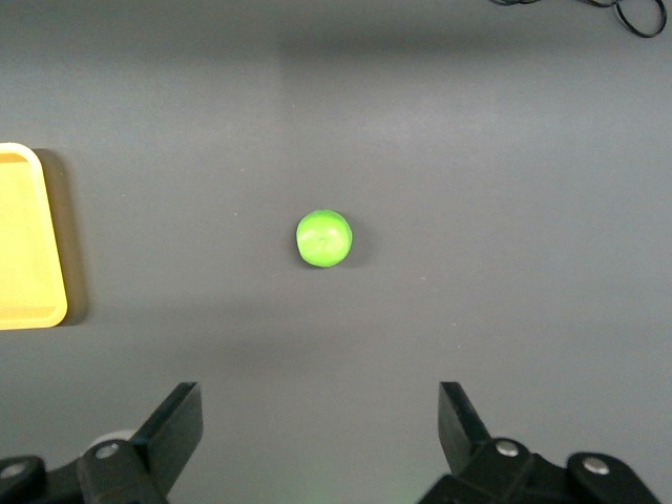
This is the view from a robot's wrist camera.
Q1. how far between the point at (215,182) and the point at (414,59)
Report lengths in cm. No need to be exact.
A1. 33 centimetres

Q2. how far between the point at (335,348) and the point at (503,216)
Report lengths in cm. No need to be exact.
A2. 32 centimetres

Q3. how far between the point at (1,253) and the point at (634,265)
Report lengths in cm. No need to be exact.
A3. 95 centimetres

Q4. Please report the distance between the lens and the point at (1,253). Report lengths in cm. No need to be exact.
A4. 60 centimetres

